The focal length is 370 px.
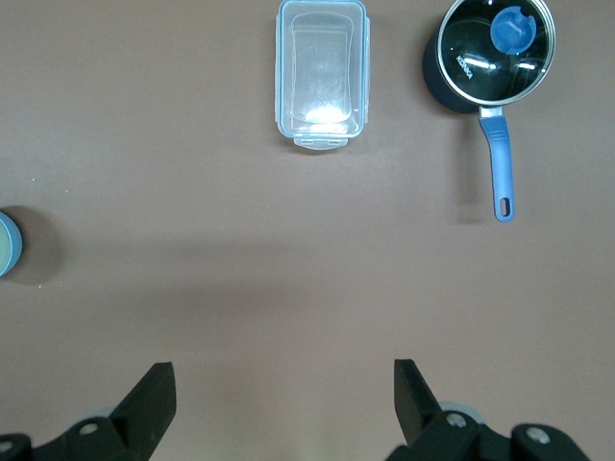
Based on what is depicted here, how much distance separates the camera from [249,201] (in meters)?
0.639

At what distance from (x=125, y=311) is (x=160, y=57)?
0.442m

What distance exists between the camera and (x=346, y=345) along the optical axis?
0.668 m

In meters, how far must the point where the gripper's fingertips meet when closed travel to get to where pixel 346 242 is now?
0.492

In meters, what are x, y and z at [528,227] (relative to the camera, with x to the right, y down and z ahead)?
(0.382, -0.009, 0.646)

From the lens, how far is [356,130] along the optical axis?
0.567 meters

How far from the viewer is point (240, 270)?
0.652 meters

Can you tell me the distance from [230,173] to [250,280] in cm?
19.0

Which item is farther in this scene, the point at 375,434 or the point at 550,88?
the point at 375,434

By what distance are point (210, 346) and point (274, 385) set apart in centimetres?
13.6

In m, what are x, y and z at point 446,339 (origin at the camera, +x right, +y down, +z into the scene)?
(0.246, 0.194, 0.668)

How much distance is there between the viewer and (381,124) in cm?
62.6

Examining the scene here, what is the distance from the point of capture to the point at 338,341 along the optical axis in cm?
66.8

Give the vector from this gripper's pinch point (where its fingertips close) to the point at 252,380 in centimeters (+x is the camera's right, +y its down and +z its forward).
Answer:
(-9.4, 21.1, 51.1)

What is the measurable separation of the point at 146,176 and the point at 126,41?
0.221m

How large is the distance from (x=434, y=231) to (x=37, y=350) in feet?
2.431

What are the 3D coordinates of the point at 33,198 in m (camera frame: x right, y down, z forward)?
(-0.478, -0.058, 0.635)

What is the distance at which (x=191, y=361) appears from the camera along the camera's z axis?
67.0cm

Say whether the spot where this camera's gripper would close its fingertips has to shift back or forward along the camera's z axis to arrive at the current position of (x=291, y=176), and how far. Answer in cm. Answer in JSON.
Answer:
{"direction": "forward", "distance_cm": 47.1}

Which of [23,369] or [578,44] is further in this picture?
[23,369]

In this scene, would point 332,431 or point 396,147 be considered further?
point 332,431

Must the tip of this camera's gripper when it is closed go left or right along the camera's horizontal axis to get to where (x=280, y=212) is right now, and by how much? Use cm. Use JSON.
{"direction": "left", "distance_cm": 4.0}

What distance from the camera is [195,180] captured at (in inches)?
24.96

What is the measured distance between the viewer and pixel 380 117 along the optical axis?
625 millimetres

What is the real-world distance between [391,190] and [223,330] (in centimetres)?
38.6
